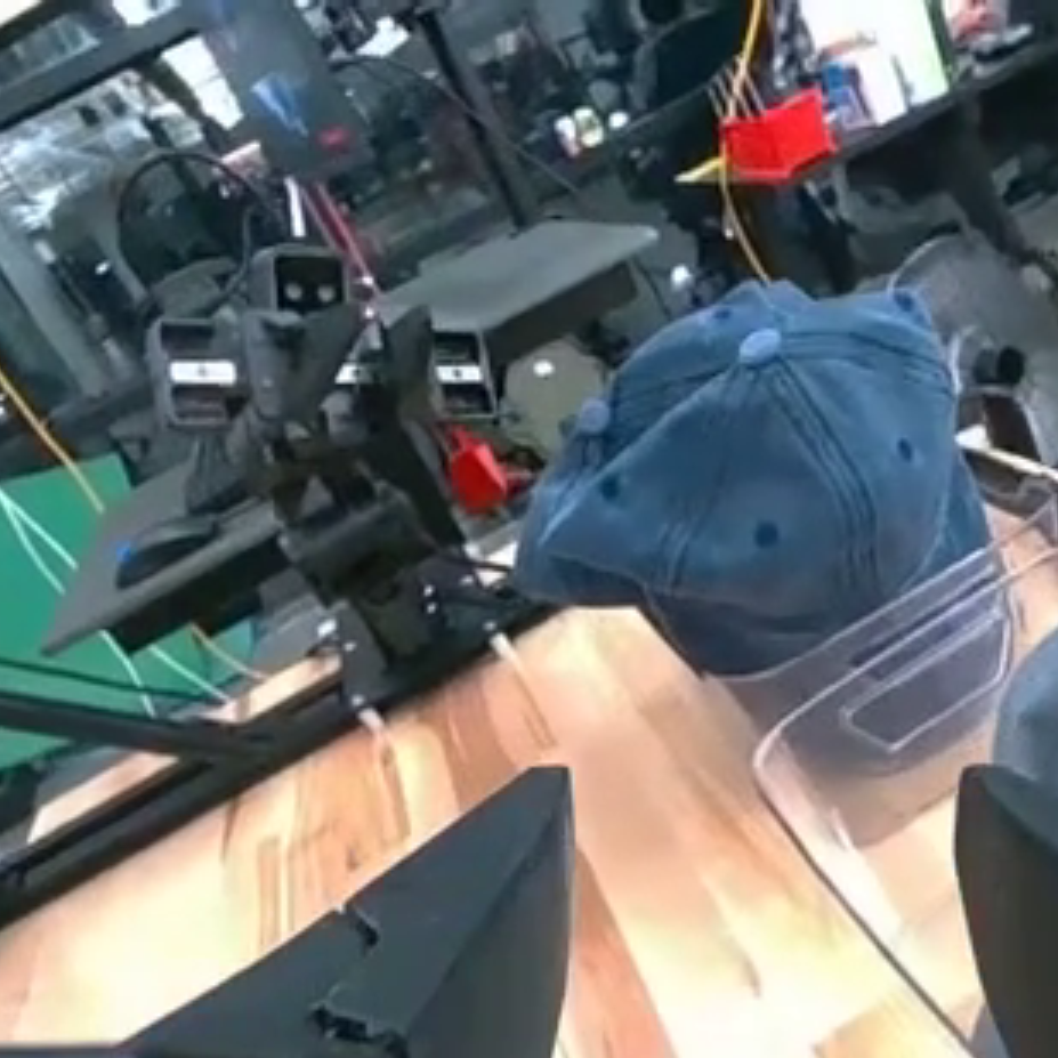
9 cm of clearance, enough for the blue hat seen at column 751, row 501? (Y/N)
N
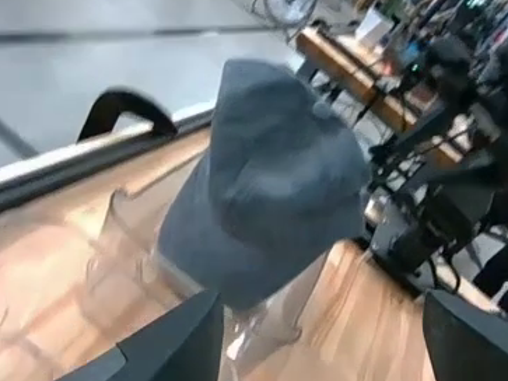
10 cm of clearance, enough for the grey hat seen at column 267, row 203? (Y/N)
N
